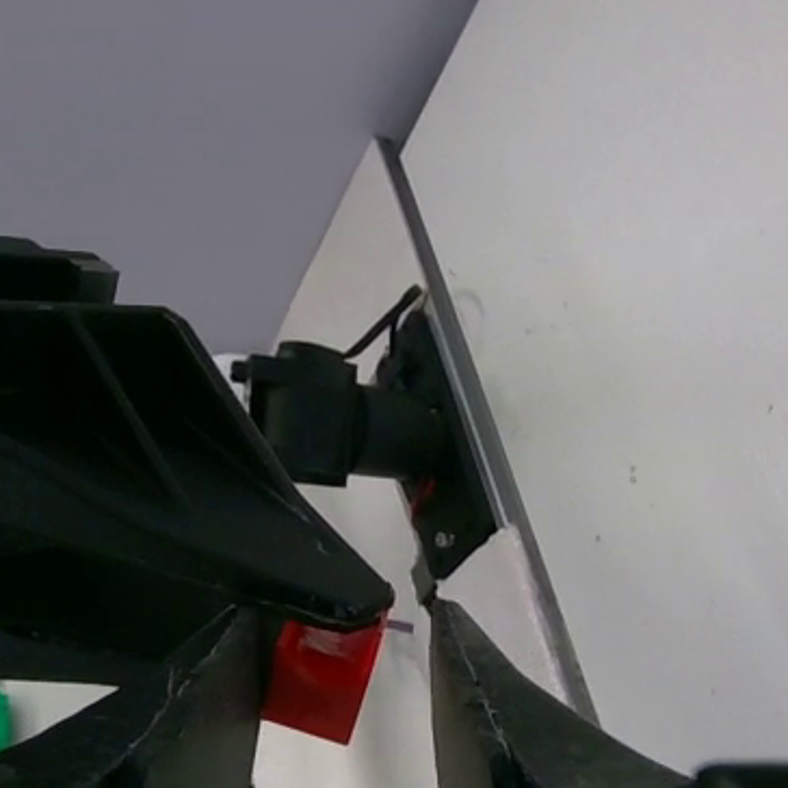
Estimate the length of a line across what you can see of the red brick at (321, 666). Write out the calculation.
Real span ~ 1.7 cm
Edge pixels: (274, 651), (369, 681)
Span in the image = sqrt((369 - 274)**2 + (681 - 651)**2) = 100 px
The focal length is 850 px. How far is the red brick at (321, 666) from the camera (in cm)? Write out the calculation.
Depth = focal length * real span / span in the image = 850 * 1.7 / 100 = 14.4 cm
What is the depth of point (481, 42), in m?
0.60
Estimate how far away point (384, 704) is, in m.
0.66
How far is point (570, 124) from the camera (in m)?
0.50
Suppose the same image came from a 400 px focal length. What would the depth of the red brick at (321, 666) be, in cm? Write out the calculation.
Depth = focal length * real span / span in the image = 400 * 1.7 / 100 = 6.8 cm
